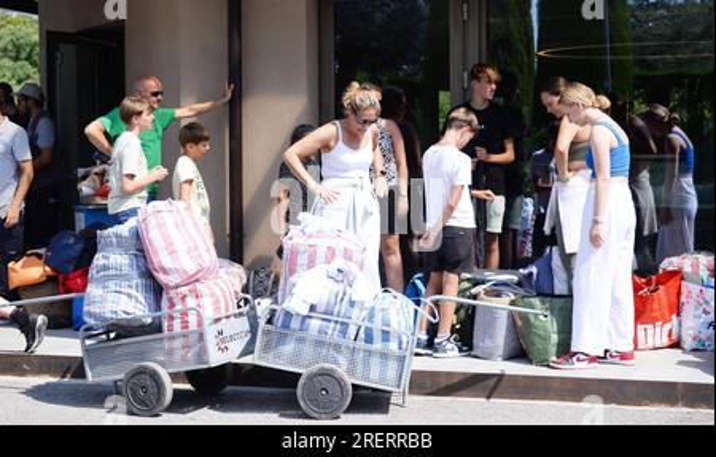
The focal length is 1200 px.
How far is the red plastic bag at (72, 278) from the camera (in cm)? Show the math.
Opposite edges: (57, 280), (87, 280)
Real size ≈ 24.5 cm
Size in pixels = 87 - 57 = 30 px
Depth = focal length × real size / size in pixels = 1200 × 24.5 / 30 = 980.0 cm
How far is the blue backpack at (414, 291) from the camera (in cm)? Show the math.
Opposite edges: (418, 272), (418, 305)
Real size ≈ 23.4 cm
Size in pixels = 305 - 272 = 33 px
Depth = focal length × real size / size in pixels = 1200 × 23.4 / 33 = 850.9 cm
